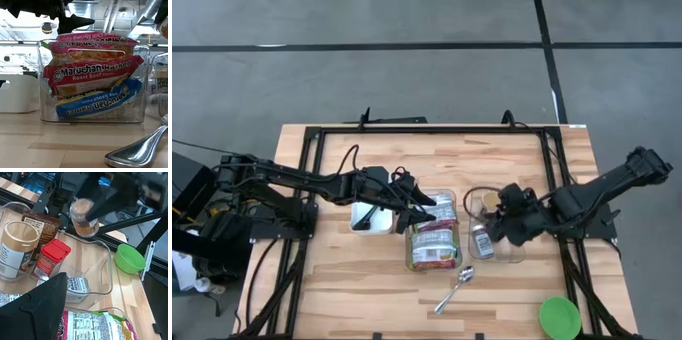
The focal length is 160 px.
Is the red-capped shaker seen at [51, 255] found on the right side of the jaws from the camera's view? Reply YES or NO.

NO

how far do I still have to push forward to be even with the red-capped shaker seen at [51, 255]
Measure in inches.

Around 8.2 inches

